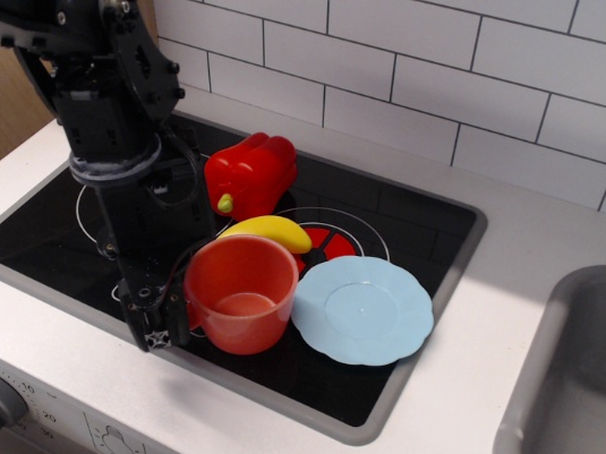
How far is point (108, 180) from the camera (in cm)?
28.0
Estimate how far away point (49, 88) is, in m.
0.276
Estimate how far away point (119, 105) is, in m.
0.265
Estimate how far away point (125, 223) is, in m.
0.303
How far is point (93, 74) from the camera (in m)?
0.273
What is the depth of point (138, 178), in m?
0.284
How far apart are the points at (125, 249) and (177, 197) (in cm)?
3.7
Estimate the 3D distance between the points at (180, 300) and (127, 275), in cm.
3.0
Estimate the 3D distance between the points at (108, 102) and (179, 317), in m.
0.111
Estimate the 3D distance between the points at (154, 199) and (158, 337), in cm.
6.1
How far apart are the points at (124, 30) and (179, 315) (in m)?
0.135
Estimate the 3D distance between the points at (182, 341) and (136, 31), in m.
0.159
